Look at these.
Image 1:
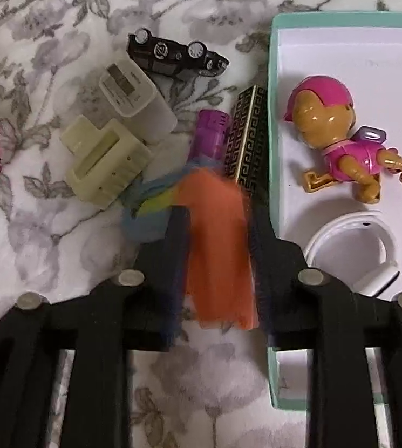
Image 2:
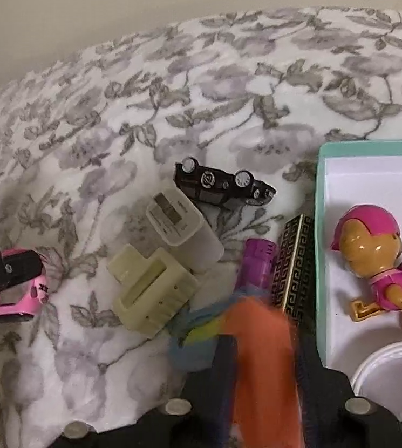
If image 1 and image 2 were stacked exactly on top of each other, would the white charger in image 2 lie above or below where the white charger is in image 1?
Below.
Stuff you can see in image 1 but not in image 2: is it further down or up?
Down.
